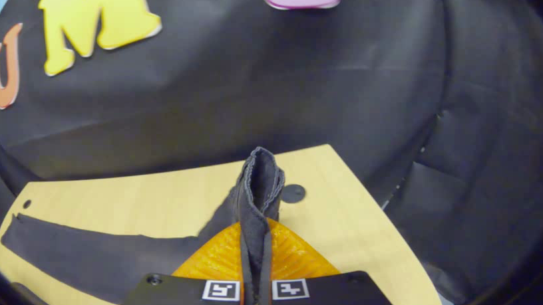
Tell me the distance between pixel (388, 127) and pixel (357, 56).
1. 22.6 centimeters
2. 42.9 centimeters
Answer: 1.
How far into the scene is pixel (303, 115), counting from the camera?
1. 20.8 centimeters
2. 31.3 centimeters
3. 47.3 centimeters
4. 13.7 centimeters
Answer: 3.
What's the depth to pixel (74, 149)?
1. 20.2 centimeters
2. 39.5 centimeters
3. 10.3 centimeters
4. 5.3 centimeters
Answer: 2.
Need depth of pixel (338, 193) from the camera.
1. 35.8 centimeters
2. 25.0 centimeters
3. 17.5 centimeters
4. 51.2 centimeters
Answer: 1.
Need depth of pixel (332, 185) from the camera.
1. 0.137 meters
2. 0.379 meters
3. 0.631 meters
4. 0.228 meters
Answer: 2.
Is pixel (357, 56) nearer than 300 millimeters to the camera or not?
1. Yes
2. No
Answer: 2.
